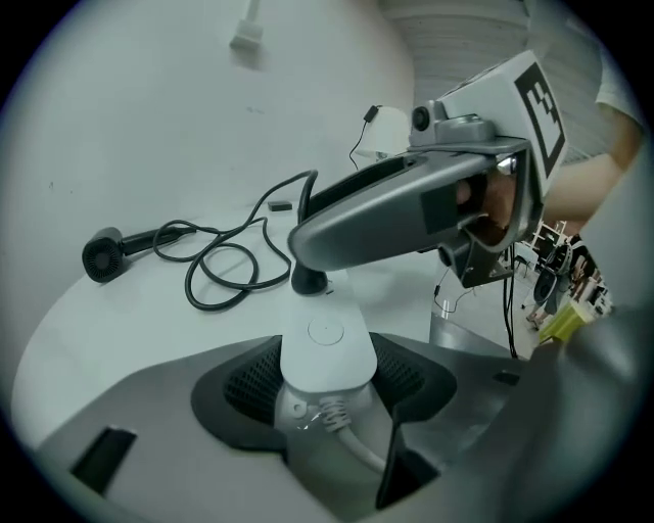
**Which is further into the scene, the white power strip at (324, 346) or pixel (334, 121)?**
It's pixel (334, 121).

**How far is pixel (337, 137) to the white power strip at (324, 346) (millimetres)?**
They're about 862mm apart.

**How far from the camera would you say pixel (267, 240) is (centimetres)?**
Around 23.9cm.

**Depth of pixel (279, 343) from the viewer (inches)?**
Estimated at 3.1in.

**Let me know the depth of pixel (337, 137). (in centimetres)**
63.4cm or so.

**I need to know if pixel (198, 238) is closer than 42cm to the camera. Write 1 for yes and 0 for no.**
1

